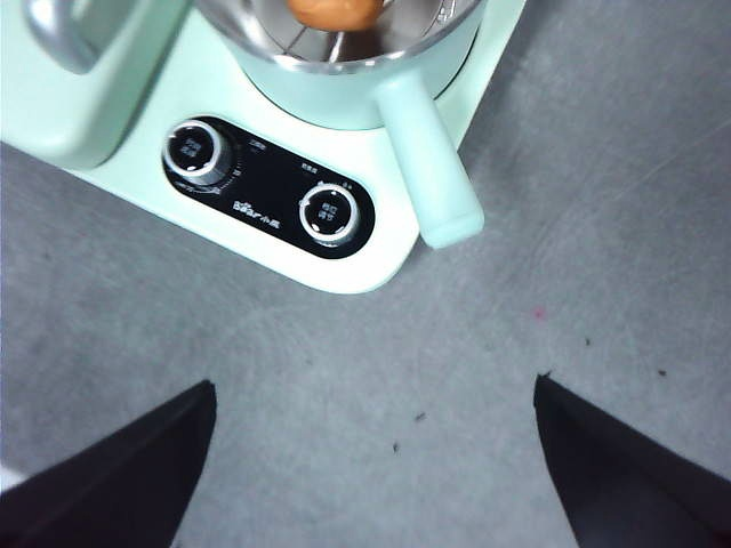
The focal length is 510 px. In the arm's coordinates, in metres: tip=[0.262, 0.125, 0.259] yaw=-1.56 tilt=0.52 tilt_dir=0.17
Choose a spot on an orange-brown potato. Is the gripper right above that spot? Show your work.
Orange-brown potato: pixel (336, 22)
Spot straight below the gripper: (403, 363)
Offset right in the image ≈ -0.028 m
Offset up in the image ≈ 0.159 m
Image right, in the arm's axes = (cos(yaw), sin(yaw)) = (cos(-1.56), sin(-1.56)) = (0.011, -1.000)
Image up, in the arm's axes = (-sin(yaw), cos(yaw)) = (1.000, 0.011)
Move = offset right × image right + offset up × image up = -0.028 × (0.011, -1.000) + 0.159 × (1.000, 0.011) = (0.159, 0.030) m
Target = tip + move = (0.262, 0.125) + (0.159, 0.030) = (0.421, 0.155) m
Length of the move = √(0.159² + 0.030²) = 0.162 m
Lined up (within 0.02 m)? 0.162 ≥ 0.02, so no
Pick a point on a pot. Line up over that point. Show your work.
Pot: pixel (379, 77)
Spot straight below the gripper: (403, 363)
Offset right in the image ≈ -0.008 m
Offset up in the image ≈ 0.134 m
Image right, in the arm's axes = (cos(yaw), sin(yaw)) = (cos(-1.56), sin(-1.56)) = (0.011, -1.000)
Image up, in the arm's axes = (-sin(yaw), cos(yaw)) = (1.000, 0.011)
Move = offset right × image right + offset up × image up = -0.008 × (0.011, -1.000) + 0.134 × (1.000, 0.011) = (0.134, 0.009) m
Target = tip + move = (0.262, 0.125) + (0.134, 0.009) = (0.396, 0.134) m
Length of the move = √(0.134² + 0.009²) = 0.134 m
Lined up before moving (within 0.02 m)? 0.134 ≥ 0.02, so no
